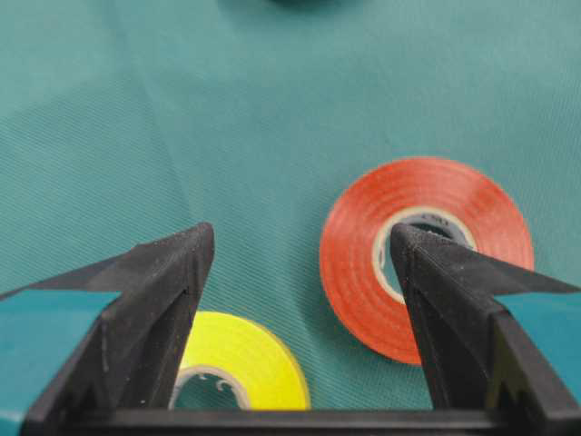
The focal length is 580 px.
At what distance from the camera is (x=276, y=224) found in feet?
0.742

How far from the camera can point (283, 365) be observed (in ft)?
0.642

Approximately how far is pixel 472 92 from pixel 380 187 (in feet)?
0.201

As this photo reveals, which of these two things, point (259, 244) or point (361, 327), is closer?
point (361, 327)

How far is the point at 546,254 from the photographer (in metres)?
0.212

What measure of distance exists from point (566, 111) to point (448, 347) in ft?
0.472

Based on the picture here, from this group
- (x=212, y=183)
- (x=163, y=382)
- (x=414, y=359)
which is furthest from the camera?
(x=212, y=183)

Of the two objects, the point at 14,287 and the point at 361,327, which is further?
the point at 14,287

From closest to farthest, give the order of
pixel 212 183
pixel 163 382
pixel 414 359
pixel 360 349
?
1. pixel 163 382
2. pixel 414 359
3. pixel 360 349
4. pixel 212 183

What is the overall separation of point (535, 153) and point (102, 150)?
174mm

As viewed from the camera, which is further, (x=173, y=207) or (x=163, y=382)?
(x=173, y=207)

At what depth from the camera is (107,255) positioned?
23.1 centimetres

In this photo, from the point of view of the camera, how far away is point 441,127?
228 mm

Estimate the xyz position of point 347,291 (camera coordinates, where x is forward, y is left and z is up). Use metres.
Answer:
(0.200, -0.022, -0.027)

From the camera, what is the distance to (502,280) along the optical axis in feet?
0.369

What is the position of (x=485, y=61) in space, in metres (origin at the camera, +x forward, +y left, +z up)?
(0.232, -0.082, 0.061)

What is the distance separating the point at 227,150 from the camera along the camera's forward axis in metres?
0.236

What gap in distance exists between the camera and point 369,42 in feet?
0.786

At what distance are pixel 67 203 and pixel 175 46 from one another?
0.081 metres

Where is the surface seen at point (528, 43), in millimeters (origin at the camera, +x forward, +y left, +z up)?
(232, -99, 69)

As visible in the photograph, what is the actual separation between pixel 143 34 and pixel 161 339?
0.530 ft

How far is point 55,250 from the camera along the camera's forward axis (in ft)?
0.766

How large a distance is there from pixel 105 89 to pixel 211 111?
48 mm
